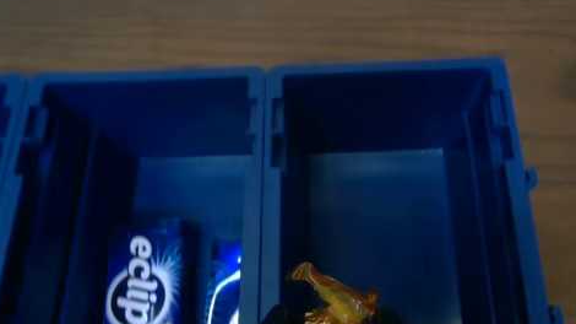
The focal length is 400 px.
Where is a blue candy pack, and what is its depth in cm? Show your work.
Pixel: (145, 322)
Opposite edges: (106, 301), (192, 306)
Size in pixels = sqrt((192 - 106)^2 + (306 - 301)^2) = 86 px
Actual size: about 4.0 cm
Distance from the camera = focal length * actual size / size in pixels = 400 * 4.0 / 86 = 18.6 cm
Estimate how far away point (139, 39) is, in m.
0.272
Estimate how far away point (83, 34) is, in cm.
27.4
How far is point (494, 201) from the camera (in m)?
0.165
